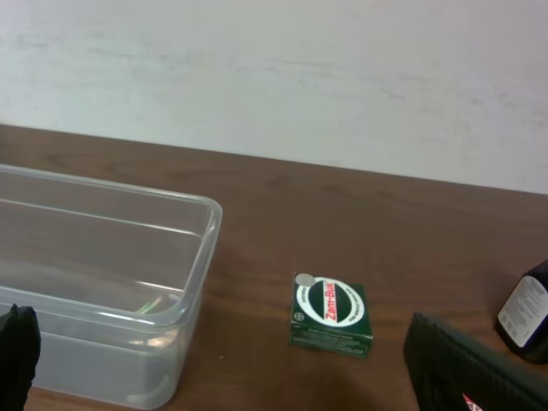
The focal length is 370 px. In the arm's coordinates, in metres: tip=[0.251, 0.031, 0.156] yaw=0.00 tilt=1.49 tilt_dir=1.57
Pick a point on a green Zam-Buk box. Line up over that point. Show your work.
Green Zam-Buk box: at (330, 317)
Where the gripper would land: below the image
Error right in the image ≈ 0.091 m
Error up in the image ≈ 0.146 m
Image right, in the arm's axes = (cos(yaw), sin(yaw)) = (cos(0.00), sin(0.00)) = (1.000, 0.000)
Image up, in the arm's axes = (-sin(yaw), cos(yaw)) = (0.000, 1.000)
Move = error right × image right + error up × image up = 0.091 × (1.000, 0.000) + 0.146 × (0.000, 1.000) = (0.091, 0.146) m
Target = tip + move = (0.251, 0.031) + (0.091, 0.146) = (0.342, 0.177) m
Length of the move = √(0.091² + 0.146²) = 0.172 m
Lined up before the move (within 0.02 m)? 0.172 ≥ 0.02, so no
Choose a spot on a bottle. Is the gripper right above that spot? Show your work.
Bottle: at (542, 317)
Where the gripper would land: below the image
Error right in the image ≈ 0.252 m
Error up in the image ≈ 0.140 m
Image right, in the arm's axes = (cos(yaw), sin(yaw)) = (cos(0.00), sin(0.00)) = (1.000, 0.000)
Image up, in the arm's axes = (-sin(yaw), cos(yaw)) = (0.000, 1.000)
Move = error right × image right + error up × image up = 0.252 × (1.000, 0.000) + 0.140 × (0.000, 1.000) = (0.252, 0.140) m
Target = tip + move = (0.251, 0.031) + (0.252, 0.140) = (0.503, 0.171) m
Length of the move = √(0.252² + 0.140²) = 0.288 m
Lined up (within 0.02 m)? 0.288 ≥ 0.02, so no
